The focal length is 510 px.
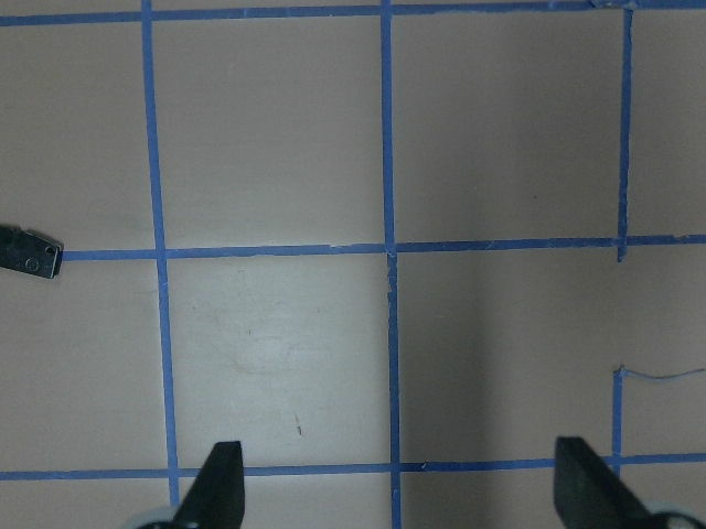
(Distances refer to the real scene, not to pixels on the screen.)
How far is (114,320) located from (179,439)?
14.6 cm

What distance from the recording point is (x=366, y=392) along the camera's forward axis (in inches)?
21.63

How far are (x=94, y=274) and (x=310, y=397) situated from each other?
261 mm

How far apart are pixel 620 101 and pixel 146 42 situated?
0.485 m

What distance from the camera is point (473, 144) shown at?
0.526 m

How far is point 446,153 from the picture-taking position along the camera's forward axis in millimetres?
526

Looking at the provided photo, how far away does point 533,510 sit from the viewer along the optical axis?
56.2cm

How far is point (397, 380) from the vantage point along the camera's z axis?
548 mm

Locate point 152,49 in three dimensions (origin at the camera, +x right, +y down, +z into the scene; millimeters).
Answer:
(-204, -219, 514)

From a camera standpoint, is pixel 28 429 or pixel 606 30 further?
pixel 28 429

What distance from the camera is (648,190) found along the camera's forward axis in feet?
1.742

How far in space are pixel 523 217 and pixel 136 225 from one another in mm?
403

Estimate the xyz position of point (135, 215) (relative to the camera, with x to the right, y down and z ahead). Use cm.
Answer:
(-22.9, -5.3, 53.0)

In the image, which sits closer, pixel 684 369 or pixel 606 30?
pixel 606 30

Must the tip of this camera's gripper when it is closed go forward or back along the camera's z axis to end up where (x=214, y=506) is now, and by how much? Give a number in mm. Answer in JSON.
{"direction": "back", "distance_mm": 42}

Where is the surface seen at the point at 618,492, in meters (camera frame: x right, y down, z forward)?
(0.059, 0.050, 0.114)

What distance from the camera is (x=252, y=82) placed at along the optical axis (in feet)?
1.700

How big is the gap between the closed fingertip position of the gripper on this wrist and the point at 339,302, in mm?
382

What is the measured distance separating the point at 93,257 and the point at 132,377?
0.439ft

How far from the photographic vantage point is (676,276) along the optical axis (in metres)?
0.540

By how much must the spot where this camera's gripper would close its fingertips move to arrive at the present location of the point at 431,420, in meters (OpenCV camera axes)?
(0.070, 0.109, 0.392)

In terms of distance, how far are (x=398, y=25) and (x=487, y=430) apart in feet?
1.421

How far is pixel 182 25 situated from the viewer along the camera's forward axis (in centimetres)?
51.2

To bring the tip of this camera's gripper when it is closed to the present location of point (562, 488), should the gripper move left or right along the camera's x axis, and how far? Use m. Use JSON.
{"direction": "right", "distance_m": 0.044}
